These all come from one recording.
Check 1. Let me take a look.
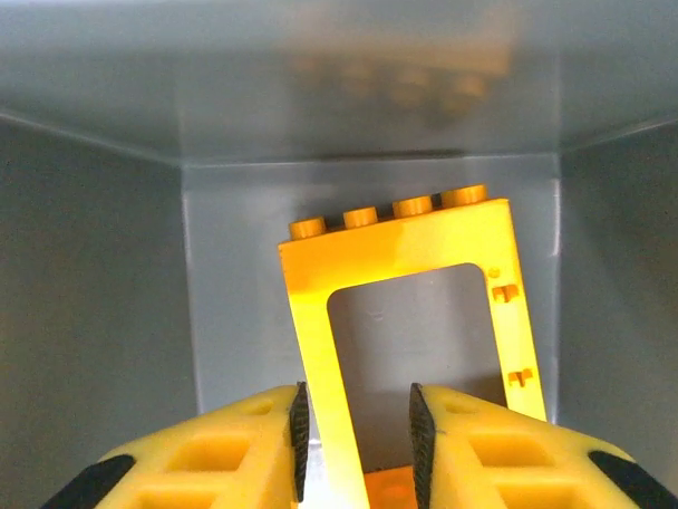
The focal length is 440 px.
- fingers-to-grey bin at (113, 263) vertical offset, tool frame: up by 1.9 centimeters
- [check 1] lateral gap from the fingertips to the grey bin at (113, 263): left by 6.2 centimeters
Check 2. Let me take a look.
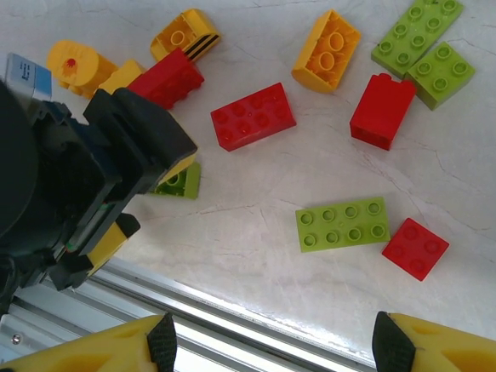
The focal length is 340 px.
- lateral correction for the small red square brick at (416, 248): right
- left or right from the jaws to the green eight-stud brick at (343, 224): right
